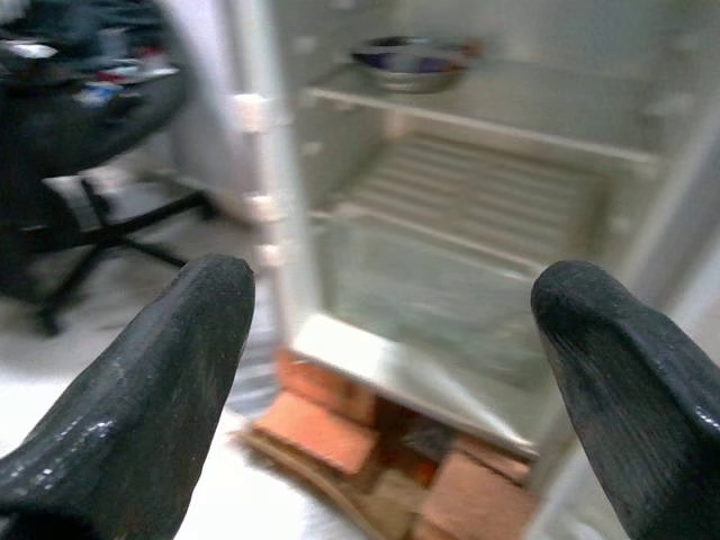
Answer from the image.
the point at (269,141) observed depth (cm)	51.2
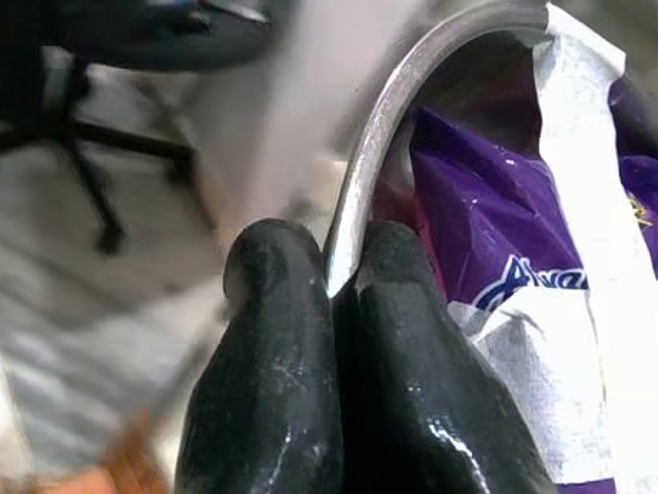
the point at (55,282) observed depth (cm)	97.8
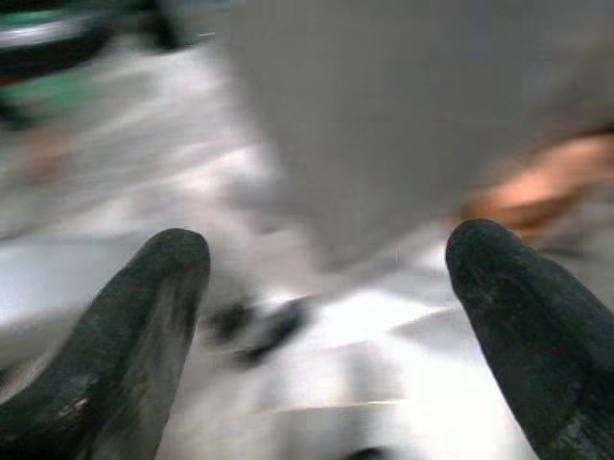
the point at (519,382) observed depth (cm)	7.6
